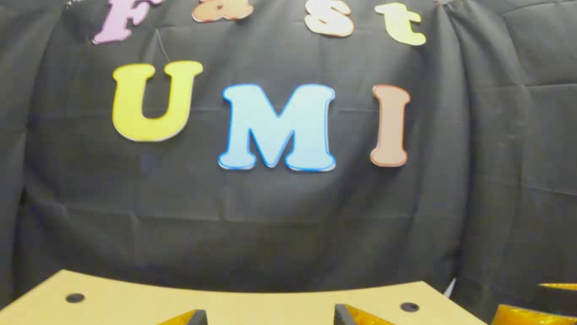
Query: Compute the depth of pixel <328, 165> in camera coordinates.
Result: It's 81.0 cm away.
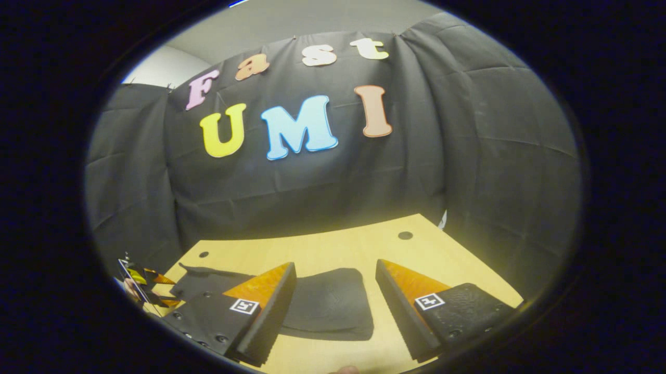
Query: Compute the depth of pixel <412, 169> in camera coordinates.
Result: It's 72.2 cm away.
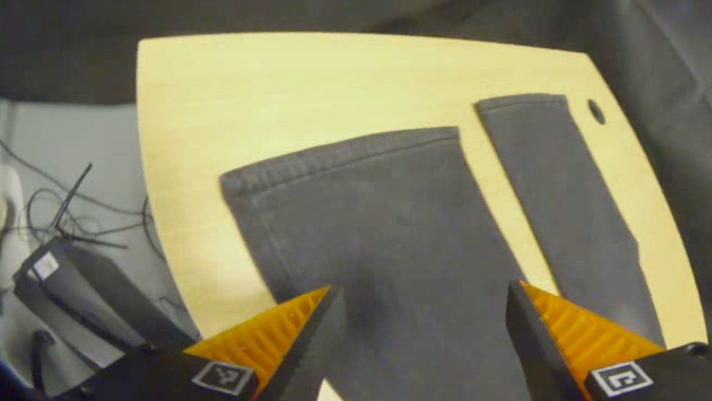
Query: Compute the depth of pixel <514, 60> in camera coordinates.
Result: It's 47.5 cm away.
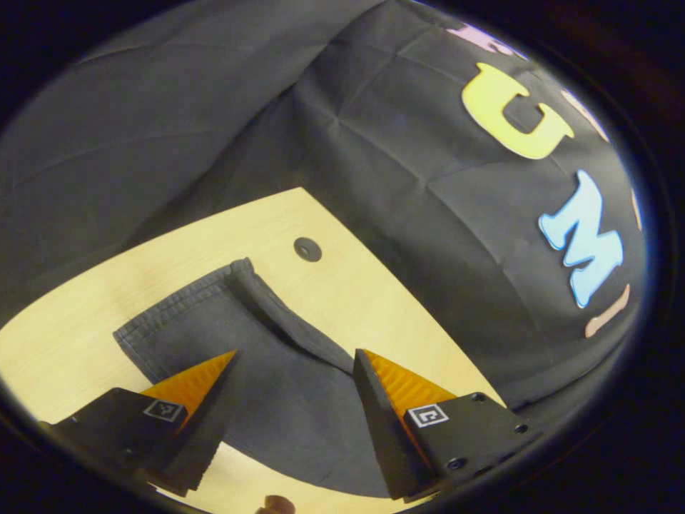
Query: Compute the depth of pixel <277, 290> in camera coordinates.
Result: It's 33.6 cm away.
